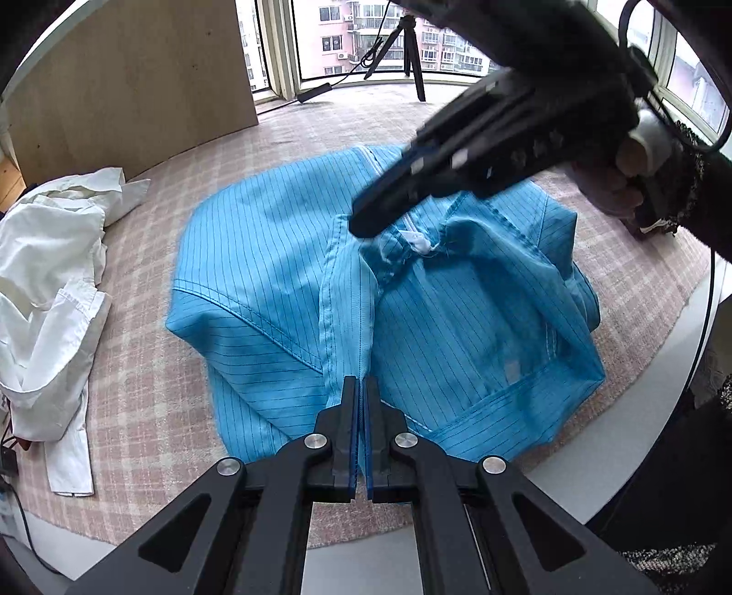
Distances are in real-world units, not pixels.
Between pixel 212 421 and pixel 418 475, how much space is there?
16.7cm

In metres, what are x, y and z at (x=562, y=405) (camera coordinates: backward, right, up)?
(-0.137, 0.125, -0.060)

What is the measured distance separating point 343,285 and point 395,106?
458mm

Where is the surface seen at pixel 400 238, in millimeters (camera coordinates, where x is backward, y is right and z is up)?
(-180, 25, 47)

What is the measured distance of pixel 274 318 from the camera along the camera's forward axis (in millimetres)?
156

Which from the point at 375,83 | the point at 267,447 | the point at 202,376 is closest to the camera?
the point at 267,447

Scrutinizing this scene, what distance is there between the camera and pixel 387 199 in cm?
10.8

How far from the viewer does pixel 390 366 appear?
0.507 ft

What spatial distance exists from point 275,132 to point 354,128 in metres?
0.131

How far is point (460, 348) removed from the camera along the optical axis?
156 millimetres

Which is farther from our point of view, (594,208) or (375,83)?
(375,83)

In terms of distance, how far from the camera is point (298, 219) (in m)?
0.198

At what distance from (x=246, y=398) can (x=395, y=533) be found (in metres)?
0.123

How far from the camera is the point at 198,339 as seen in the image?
15.0cm

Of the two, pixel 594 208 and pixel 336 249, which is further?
pixel 594 208

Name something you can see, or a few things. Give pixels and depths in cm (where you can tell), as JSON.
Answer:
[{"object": "wooden panel", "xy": [137, 73]}, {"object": "white clothes", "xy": [50, 284]}, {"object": "pink checked cloth", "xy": [151, 403], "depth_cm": 17.4}]

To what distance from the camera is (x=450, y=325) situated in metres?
0.162

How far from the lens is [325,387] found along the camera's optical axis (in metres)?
0.144
